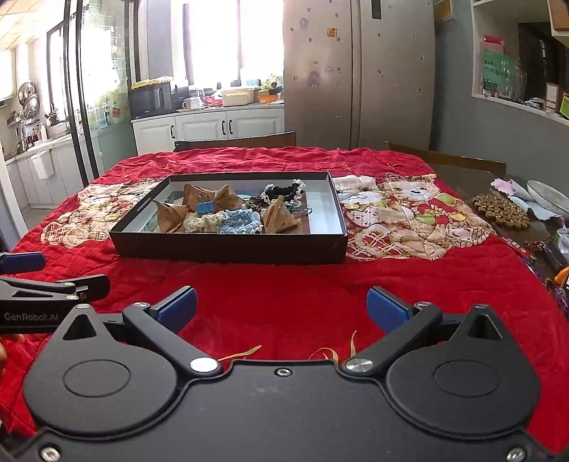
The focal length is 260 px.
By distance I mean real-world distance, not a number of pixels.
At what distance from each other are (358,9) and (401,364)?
1670mm

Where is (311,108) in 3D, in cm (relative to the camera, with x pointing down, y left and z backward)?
(-67.0, -16.5, -144.0)

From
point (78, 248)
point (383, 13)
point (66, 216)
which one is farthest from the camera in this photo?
point (383, 13)

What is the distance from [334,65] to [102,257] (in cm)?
146.3

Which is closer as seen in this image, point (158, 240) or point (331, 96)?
point (158, 240)

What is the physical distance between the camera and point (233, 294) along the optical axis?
27.6 centimetres

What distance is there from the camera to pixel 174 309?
9.8 centimetres

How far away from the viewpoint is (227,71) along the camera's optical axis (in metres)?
2.102

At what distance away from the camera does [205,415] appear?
0.040m

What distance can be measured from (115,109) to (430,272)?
2536 millimetres

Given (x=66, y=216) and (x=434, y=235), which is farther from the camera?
(x=66, y=216)

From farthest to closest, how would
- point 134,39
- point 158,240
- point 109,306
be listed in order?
point 134,39 → point 158,240 → point 109,306

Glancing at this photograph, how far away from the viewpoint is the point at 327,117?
1453 millimetres

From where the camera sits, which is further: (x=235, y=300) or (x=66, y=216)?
(x=66, y=216)

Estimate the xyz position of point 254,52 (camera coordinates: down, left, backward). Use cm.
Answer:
(-151.9, 24.9, -198.0)

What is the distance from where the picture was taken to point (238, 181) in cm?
49.4

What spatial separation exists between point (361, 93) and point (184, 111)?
1355 millimetres

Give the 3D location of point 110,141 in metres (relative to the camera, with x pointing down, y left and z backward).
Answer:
(-0.702, 1.473, -1.831)

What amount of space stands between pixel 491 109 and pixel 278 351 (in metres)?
1.307

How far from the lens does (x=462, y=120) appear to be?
1.104m

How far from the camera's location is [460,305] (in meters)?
0.237

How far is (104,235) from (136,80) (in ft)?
7.906

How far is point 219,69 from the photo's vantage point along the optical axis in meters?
2.101
